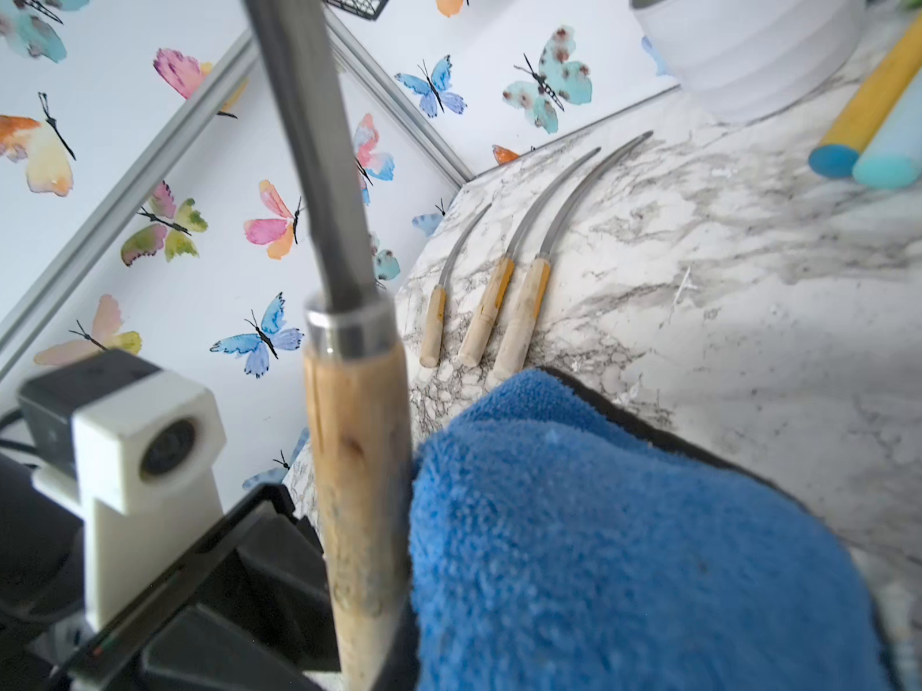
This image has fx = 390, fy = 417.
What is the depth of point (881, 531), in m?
0.148
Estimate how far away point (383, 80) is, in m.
0.677
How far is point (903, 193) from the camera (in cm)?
20.1
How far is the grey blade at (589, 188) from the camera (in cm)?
38.4
